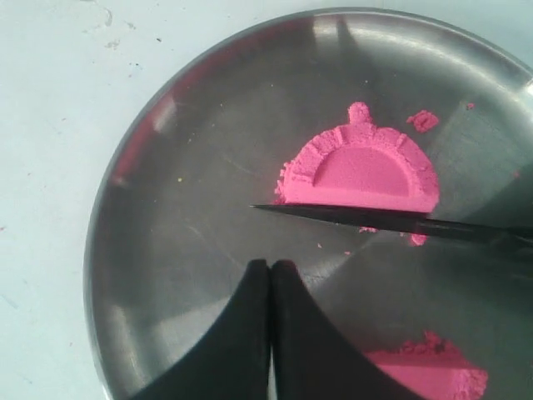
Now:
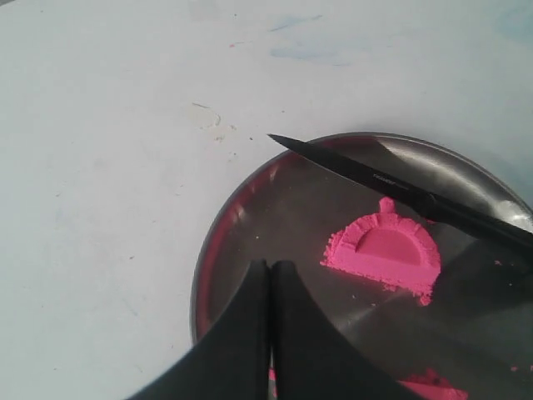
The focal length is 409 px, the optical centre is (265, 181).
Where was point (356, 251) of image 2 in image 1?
[315, 184]
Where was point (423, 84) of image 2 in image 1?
out of view
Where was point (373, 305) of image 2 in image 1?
[347, 253]
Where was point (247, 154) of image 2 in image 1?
[157, 63]
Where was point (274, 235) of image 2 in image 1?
[202, 174]
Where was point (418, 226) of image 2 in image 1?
[403, 137]
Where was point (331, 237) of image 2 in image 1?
[284, 167]
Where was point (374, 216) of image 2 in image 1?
[337, 130]
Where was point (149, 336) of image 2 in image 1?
[40, 335]
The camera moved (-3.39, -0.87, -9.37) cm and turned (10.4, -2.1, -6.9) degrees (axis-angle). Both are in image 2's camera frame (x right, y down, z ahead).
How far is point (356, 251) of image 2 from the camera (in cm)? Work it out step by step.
In image 1: (315, 184)
Lens distortion: small
Without the rotation = (315, 184) rotated by (-10.4, 2.1, 6.9) degrees = (326, 266)
Shift in x = 326 - 356 = -30 px
Pixels from centre = 326 - 265 = 61 px
Depth = (focal length * move right - pixels from centre * move ahead) / shift = (409 * (-3.39) - 61 * (-9.37)) / (-30) = (-1386.51 - (-571.57)) / (-30) = -814.94 / (-30) = 27.2 cm
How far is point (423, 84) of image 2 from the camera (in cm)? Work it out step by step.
In image 1: out of view, so can't triangulate
Estimated depth: about 38.6 cm
